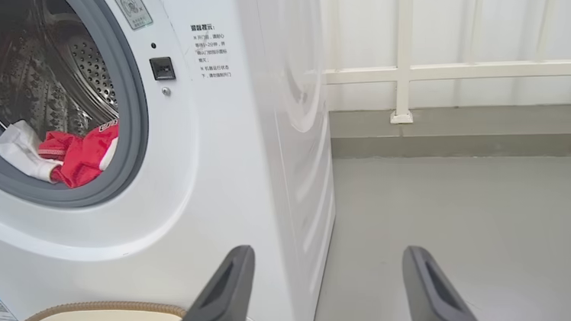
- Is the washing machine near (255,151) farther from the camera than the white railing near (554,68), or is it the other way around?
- My answer is the white railing.
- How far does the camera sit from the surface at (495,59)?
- It's 1198 mm away.
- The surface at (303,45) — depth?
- The surface at (303,45) sits about 561 mm away.
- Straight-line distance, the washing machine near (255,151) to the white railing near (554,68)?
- Close to 1142 mm.
